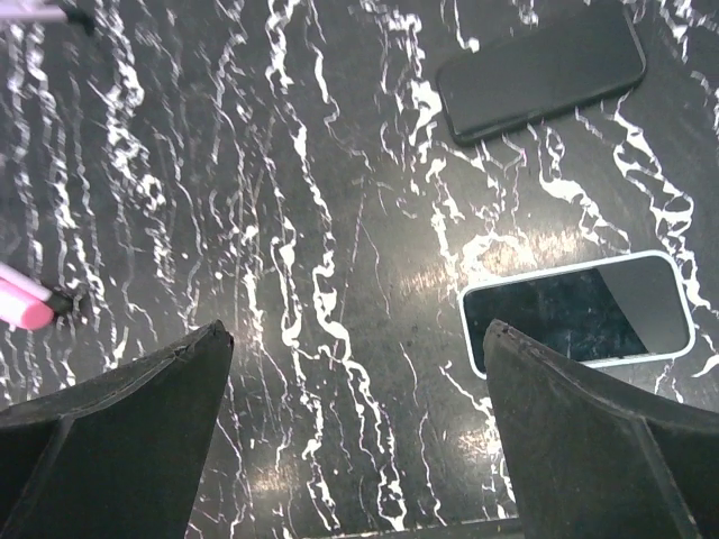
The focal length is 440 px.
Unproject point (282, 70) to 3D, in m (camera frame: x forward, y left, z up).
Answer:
(0.443, 0.078, 0.206)

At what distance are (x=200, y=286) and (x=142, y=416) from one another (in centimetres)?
38.0

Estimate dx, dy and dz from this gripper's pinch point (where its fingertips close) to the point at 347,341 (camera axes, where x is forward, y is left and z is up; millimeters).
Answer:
(242, 9, -40)

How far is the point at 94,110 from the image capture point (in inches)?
20.85

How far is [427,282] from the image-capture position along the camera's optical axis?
37.3 cm

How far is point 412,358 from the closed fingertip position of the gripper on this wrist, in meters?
0.232

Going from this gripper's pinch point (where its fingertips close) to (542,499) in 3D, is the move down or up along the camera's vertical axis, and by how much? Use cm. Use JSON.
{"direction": "down", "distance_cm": 3.2}

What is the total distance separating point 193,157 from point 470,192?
0.294 m

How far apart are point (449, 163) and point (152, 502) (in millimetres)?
339

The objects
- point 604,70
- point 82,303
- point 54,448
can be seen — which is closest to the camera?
point 54,448

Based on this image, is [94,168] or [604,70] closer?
[604,70]

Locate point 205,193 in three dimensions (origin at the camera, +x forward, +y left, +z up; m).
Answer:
(0.460, 0.162, 0.084)

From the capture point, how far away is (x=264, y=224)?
0.432m

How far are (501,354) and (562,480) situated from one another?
0.140 feet

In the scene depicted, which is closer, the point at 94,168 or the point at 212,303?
the point at 212,303

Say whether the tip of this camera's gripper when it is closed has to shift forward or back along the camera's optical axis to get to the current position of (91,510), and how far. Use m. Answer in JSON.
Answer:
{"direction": "back", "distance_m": 0.076}

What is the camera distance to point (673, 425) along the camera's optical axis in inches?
2.52

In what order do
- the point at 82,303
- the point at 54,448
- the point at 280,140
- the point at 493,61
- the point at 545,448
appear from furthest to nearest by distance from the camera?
1. the point at 82,303
2. the point at 280,140
3. the point at 493,61
4. the point at 545,448
5. the point at 54,448

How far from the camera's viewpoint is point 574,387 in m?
0.089

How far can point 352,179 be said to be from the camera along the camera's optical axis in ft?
1.330

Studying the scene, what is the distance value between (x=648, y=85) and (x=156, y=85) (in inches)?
19.19

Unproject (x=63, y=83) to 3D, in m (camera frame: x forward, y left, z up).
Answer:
(0.554, 0.377, 0.242)

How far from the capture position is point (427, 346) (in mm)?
367

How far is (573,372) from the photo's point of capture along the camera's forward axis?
98 millimetres

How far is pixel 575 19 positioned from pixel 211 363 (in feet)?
1.265

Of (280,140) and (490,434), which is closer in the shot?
(490,434)

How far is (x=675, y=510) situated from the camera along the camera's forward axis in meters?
0.061
